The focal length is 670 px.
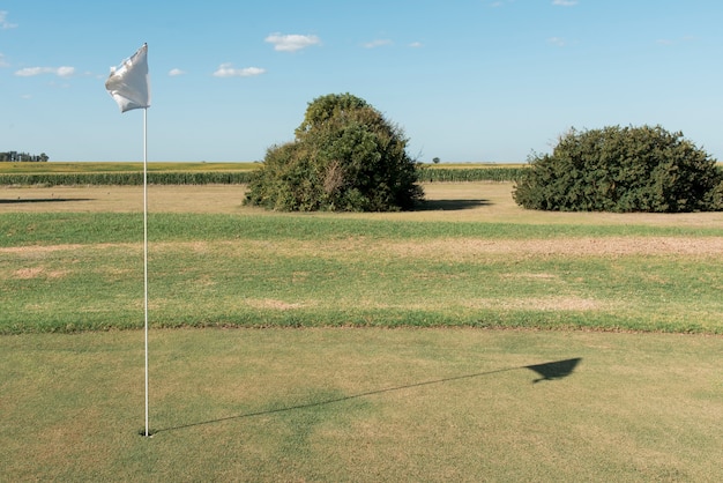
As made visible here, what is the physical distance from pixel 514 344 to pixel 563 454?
4.02m

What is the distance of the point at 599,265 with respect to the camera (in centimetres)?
1798

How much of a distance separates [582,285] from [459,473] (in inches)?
444

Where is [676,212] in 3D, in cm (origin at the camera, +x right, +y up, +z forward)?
(1849, 173, 3934)

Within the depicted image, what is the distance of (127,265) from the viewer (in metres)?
17.8

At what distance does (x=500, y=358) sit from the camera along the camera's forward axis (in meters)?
8.74

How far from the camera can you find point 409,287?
51.3 ft

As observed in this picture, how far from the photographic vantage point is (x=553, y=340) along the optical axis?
1005 cm

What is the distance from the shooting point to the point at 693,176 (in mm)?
39344

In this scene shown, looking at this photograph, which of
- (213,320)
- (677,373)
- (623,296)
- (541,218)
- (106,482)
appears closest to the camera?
(106,482)

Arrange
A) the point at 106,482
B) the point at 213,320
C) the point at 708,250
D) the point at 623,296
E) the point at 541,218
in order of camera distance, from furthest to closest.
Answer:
1. the point at 541,218
2. the point at 708,250
3. the point at 623,296
4. the point at 213,320
5. the point at 106,482

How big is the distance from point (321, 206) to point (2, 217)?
732 inches

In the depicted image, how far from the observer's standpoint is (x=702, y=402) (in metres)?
7.02

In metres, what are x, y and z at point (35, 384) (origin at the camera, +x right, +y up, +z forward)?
(-3.65, -1.60, 7.50)

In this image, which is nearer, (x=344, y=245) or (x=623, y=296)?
(x=623, y=296)

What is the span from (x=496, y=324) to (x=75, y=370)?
21.3ft

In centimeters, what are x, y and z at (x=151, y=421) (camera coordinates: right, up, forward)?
(-199, -171, 637)

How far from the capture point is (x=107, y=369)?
27.0ft

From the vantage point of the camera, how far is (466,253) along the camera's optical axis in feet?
64.1

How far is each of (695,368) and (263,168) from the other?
122 feet

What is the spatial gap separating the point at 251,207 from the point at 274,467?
3901cm

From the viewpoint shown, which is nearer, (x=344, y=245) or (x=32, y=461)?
(x=32, y=461)

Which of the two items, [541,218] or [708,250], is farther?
[541,218]
